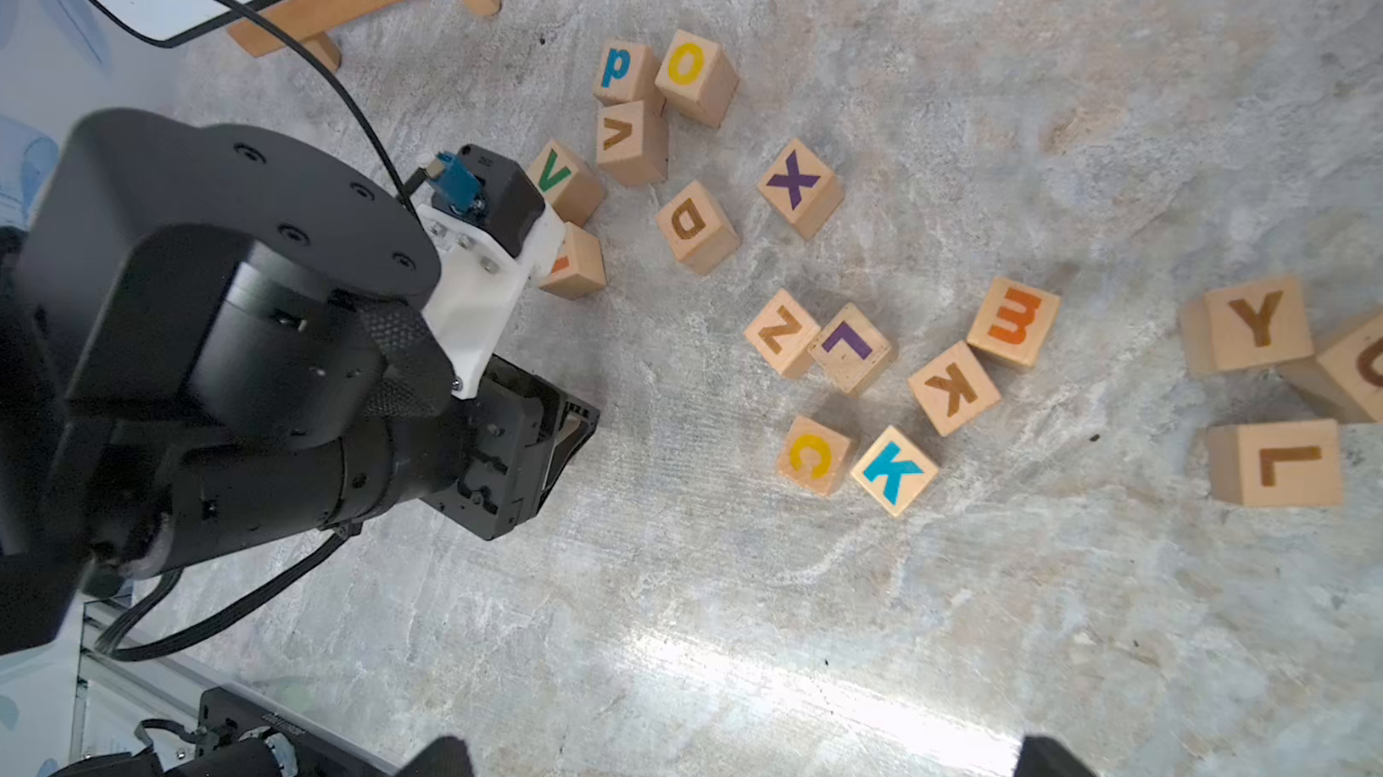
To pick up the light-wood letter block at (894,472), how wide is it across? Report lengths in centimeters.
Roughly 3.0 centimeters
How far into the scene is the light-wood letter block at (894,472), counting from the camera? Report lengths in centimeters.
Roughly 26.4 centimeters
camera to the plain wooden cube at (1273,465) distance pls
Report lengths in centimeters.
Roughly 21.5 centimeters
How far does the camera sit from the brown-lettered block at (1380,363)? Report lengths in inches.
Roughly 8.1 inches
